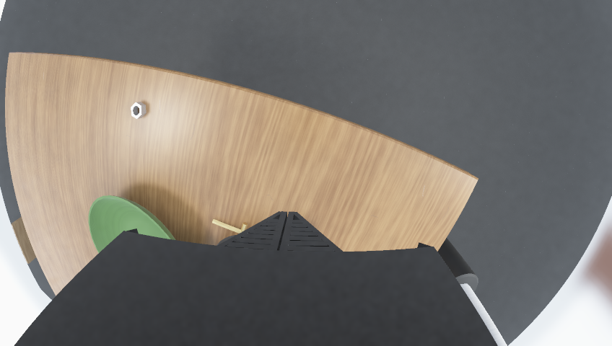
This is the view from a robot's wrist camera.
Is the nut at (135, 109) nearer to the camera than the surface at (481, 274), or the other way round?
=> nut at (135, 109)
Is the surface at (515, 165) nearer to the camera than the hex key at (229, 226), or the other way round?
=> hex key at (229, 226)
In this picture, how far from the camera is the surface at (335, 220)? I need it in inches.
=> 9.5
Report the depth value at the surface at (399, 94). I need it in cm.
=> 95.2
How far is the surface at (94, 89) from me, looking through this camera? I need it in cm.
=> 19.1
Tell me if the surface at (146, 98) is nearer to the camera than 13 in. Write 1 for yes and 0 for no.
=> 1
